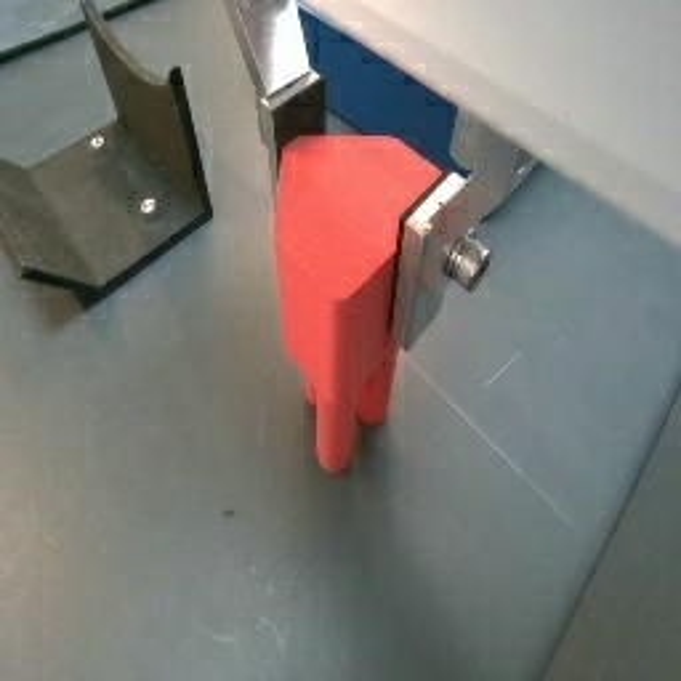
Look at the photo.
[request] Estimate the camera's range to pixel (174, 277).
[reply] 24.9 centimetres
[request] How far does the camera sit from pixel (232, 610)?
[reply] 16.4 centimetres
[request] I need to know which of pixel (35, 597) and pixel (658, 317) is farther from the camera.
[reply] pixel (658, 317)
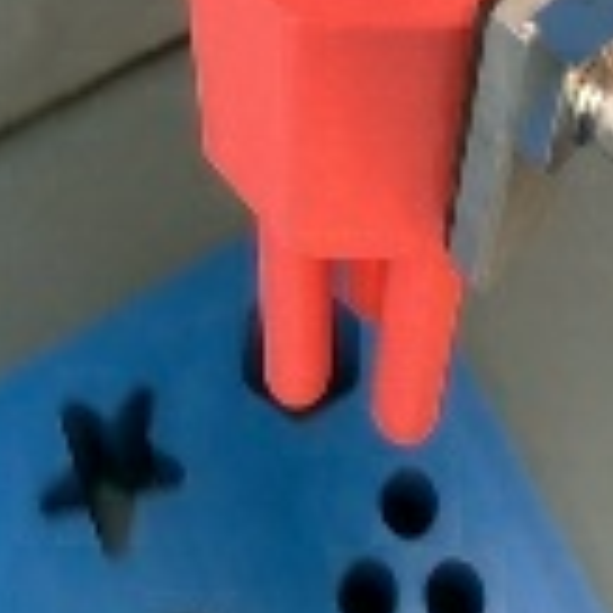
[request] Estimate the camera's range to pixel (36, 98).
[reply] 40.5 centimetres
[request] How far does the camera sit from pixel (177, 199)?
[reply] 39.3 centimetres
